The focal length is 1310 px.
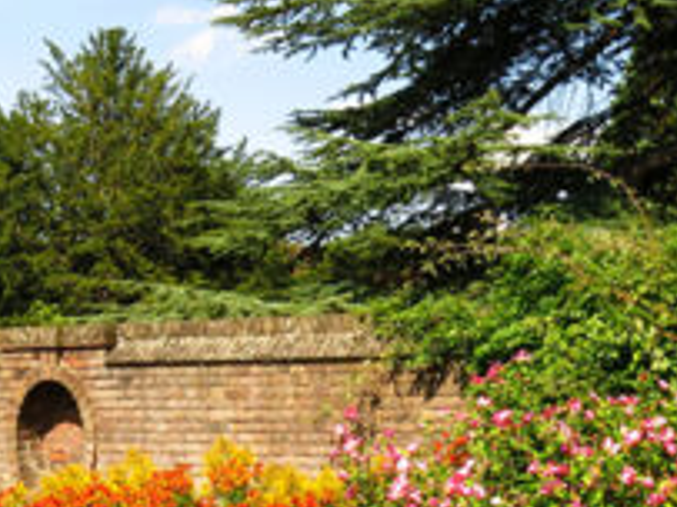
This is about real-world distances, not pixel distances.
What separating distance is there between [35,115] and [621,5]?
1074 cm

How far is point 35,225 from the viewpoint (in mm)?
18756

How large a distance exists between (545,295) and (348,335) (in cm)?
150

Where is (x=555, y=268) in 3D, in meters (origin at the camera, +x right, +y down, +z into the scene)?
(1.19, 0.08, 7.12)

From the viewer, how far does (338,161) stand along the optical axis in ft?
34.9

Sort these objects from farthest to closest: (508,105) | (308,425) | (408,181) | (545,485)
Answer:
(508,105) → (408,181) → (308,425) → (545,485)

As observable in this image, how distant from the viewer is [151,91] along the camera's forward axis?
18119 millimetres

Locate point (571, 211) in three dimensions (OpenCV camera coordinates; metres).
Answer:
(1.81, -0.33, 10.09)

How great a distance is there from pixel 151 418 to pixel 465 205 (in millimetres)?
3021

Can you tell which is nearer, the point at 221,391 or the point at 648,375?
the point at 648,375

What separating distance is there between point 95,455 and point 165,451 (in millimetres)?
737

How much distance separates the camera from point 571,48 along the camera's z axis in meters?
11.6

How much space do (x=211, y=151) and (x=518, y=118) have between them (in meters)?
8.85

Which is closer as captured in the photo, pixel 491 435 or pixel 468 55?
pixel 491 435

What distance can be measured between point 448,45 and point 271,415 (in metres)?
4.25

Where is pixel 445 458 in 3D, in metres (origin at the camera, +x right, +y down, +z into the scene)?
(0.48, 0.92, 5.81)

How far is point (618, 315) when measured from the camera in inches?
251

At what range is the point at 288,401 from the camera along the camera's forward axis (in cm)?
856

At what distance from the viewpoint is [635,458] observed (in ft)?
16.8

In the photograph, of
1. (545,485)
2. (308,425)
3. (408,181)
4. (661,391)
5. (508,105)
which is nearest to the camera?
(545,485)

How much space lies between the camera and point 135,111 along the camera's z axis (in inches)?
714

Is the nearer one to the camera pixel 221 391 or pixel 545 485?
pixel 545 485

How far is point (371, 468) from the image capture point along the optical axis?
6.04 m
